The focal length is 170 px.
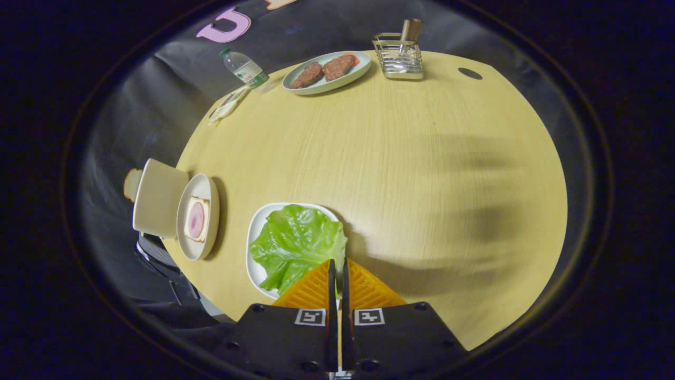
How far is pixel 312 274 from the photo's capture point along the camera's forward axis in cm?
11.8

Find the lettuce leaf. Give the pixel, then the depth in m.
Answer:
(295, 245), 0.177 m

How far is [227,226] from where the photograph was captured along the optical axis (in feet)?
0.828

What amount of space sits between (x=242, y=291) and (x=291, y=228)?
0.176m

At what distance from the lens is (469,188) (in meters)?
0.163

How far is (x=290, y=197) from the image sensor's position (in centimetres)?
22.8

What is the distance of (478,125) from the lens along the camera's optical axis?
174mm

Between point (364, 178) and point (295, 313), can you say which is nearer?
point (295, 313)

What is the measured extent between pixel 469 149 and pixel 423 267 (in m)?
0.179

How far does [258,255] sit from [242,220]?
3.69 inches

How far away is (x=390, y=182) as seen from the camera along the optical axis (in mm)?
196

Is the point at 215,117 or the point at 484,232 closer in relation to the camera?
the point at 484,232

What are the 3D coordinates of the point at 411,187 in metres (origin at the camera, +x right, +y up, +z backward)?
(0.080, 0.012, -0.187)

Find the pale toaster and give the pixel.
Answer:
(158, 198)

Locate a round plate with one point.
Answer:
[184, 211]

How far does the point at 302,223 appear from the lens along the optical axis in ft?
0.601

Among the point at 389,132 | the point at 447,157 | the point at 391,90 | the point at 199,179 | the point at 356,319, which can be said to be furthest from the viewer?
the point at 199,179

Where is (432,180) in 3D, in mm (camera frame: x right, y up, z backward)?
(105, 22, -181)

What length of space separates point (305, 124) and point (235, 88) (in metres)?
0.730

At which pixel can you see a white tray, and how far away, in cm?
(257,227), 21.3 cm

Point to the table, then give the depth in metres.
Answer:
(422,174), 0.187 metres

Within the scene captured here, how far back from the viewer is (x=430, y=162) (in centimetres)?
18.7
